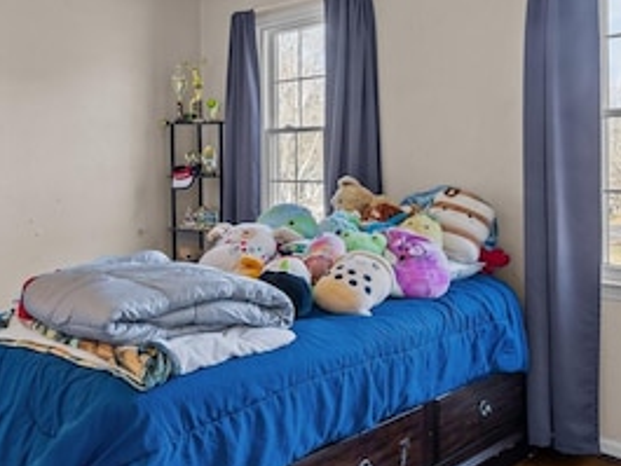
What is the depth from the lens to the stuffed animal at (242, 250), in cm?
290.8
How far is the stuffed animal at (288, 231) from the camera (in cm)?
335.3
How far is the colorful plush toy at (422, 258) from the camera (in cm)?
266.4
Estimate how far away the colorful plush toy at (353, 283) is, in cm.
243.9
